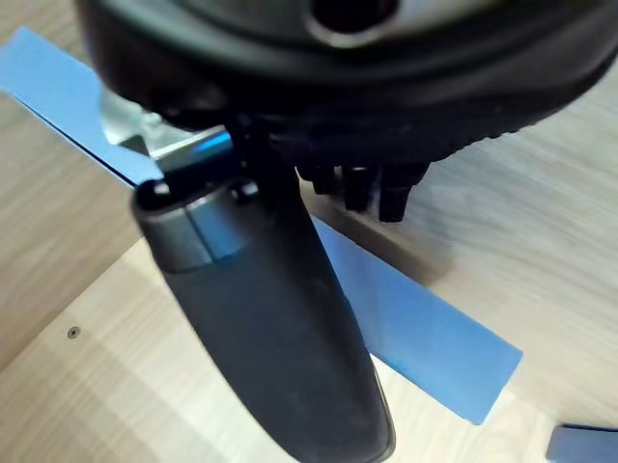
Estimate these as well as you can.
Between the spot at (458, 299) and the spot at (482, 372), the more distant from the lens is the spot at (458, 299).
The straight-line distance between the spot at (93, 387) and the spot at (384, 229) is 35.0 cm.
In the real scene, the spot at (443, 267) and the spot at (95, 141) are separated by 19.1 cm, point to point.
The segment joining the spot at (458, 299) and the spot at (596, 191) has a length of 10.3 cm.
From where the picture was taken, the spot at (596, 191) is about 9.4 cm away.
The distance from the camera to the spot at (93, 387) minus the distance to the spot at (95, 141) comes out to 16.3 cm.
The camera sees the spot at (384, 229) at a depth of 16.0 cm.
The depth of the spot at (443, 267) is 16.3 cm.
